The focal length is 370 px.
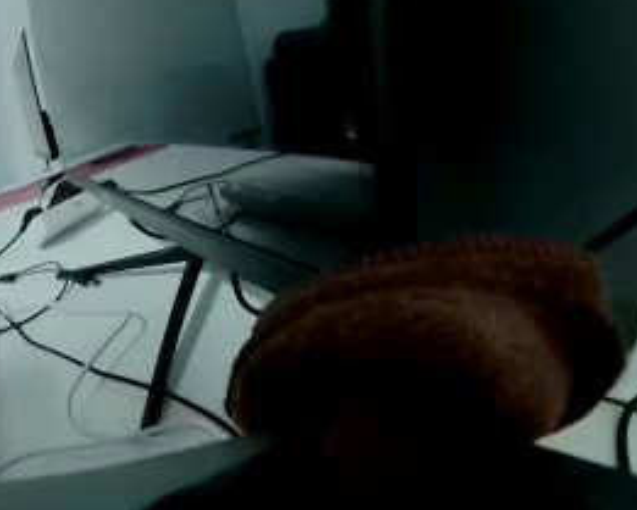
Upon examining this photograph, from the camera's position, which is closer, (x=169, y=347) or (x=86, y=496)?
(x=86, y=496)

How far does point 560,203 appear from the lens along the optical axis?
191 millimetres

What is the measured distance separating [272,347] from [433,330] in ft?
0.136

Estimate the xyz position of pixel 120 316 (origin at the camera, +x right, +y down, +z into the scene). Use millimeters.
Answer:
(-191, 59, 342)

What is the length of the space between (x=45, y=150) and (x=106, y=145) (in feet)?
3.435

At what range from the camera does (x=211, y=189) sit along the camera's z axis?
152 millimetres

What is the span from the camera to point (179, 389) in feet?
0.812

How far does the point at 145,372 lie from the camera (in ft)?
0.877

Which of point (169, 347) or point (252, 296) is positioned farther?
point (252, 296)

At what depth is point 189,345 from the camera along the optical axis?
28.9 centimetres

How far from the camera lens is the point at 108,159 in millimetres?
261

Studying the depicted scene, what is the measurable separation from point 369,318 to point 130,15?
174 mm

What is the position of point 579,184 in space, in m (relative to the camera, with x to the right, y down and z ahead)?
(0.150, -0.041, 0.178)

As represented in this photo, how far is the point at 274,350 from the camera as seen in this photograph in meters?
0.094

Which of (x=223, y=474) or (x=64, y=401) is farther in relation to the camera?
(x=64, y=401)

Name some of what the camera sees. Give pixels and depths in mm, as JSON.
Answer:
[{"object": "brown knitted cloth", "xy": [428, 333], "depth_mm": 77}]

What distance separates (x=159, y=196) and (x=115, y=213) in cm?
55.6

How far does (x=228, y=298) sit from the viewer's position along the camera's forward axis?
1.128 ft
